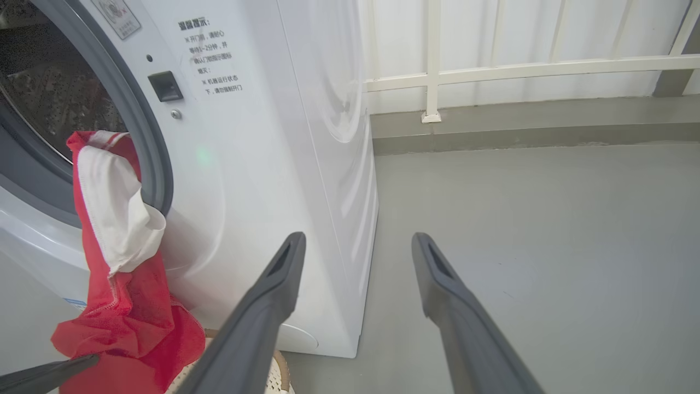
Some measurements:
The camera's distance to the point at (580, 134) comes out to eighty-two centimetres.
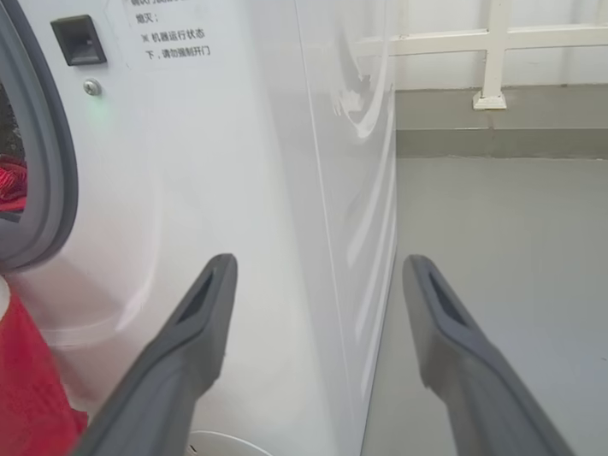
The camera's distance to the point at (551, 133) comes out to eighty-two centimetres.
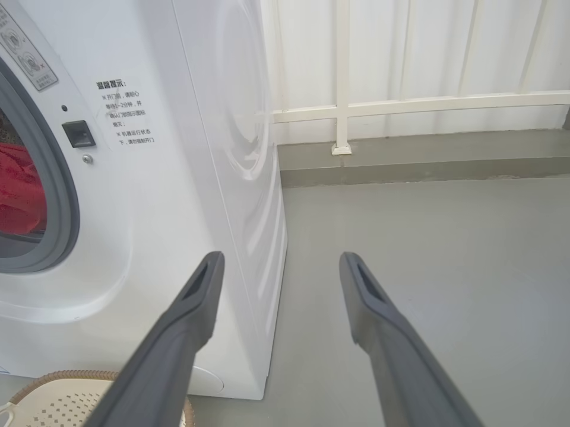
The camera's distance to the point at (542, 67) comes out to eighty-nine centimetres.
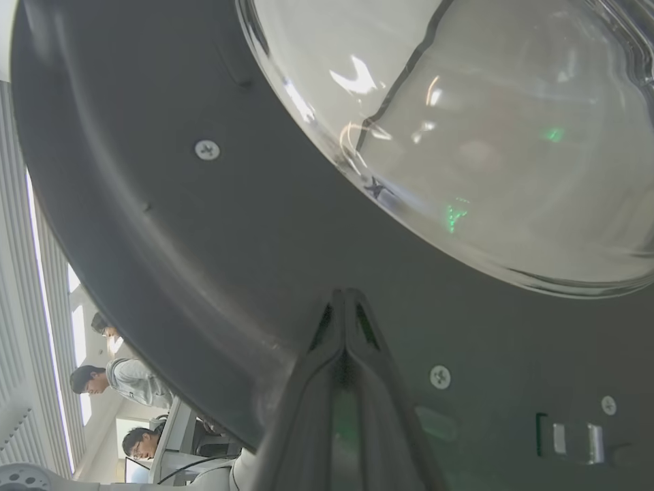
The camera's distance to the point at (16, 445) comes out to two hundred thirty-one centimetres.
